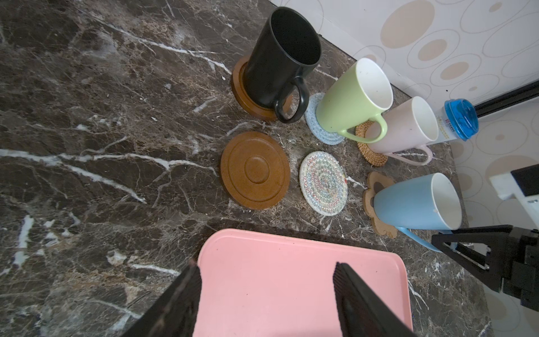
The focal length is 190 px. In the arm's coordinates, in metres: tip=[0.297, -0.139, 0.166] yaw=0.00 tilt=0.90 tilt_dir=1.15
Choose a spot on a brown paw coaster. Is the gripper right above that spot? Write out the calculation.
Brown paw coaster: pixel (369, 201)
Going straight down, the gripper lands at: (208, 254)
Error right in the picture ≈ 0.298 m
Error up in the picture ≈ 0.079 m
Picture right, in the arm's axes = (cos(yaw), sin(yaw)) = (cos(0.00), sin(0.00)) = (1.000, 0.000)
Picture up, in the arm's axes = (-sin(yaw), cos(yaw)) = (0.000, 1.000)
Move = error right · picture right + error up · picture up = 0.298 · (1.000, 0.000) + 0.079 · (0.000, 1.000) = (0.298, 0.079) m
New position = tip + move = (0.297, -0.139) + (0.298, 0.079) = (0.595, -0.060) m
Distance to move = √(0.298² + 0.079²) = 0.308 m
Lined up (within 0.02 m)? 0.308 ≥ 0.02, so no
